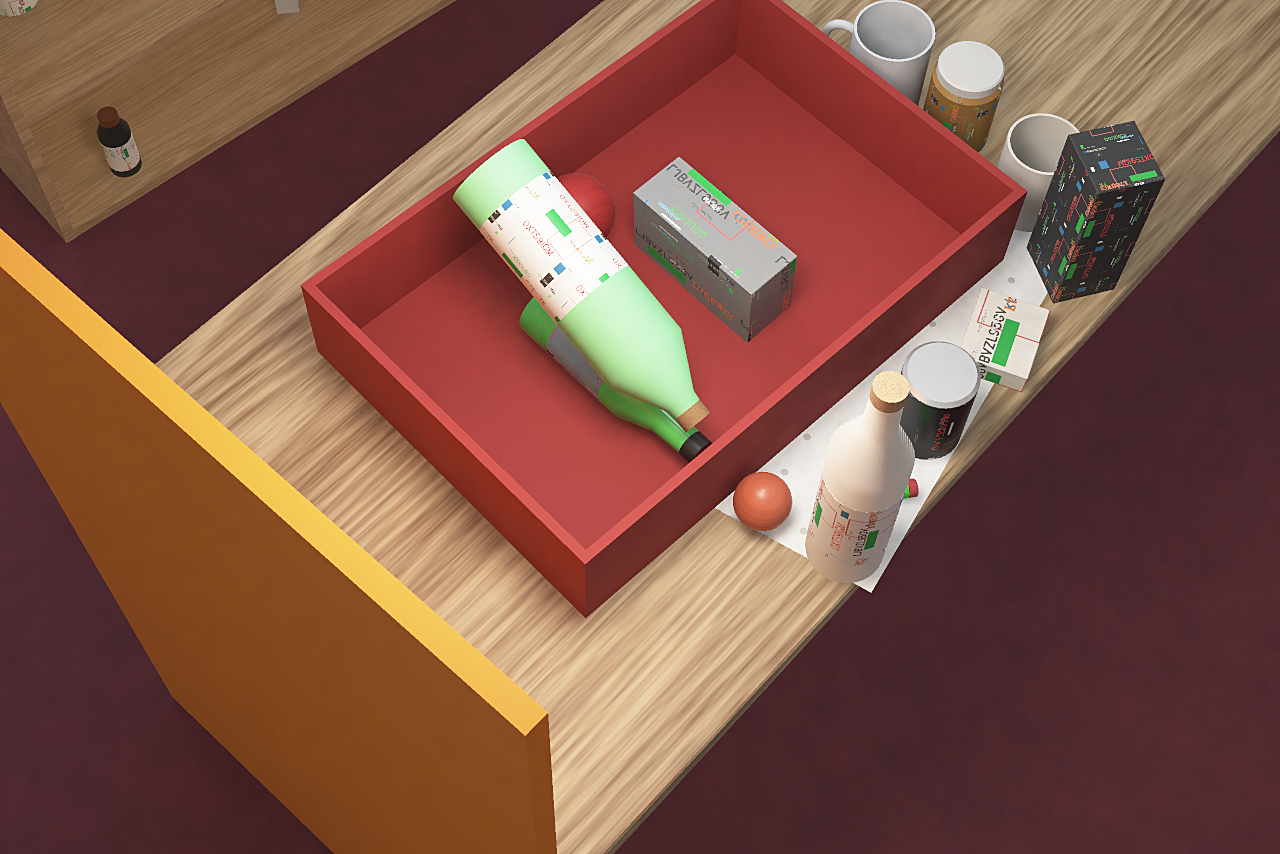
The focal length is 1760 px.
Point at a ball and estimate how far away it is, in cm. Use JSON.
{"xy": [762, 501], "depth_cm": 164.7}
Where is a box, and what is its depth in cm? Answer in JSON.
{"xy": [1004, 337], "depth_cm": 177.4}
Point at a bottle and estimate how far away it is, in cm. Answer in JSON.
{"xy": [862, 486], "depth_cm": 150.2}
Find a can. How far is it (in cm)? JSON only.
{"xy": [938, 397], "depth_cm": 164.1}
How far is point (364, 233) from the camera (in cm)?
185.2
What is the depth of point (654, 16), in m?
2.011
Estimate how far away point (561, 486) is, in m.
1.707
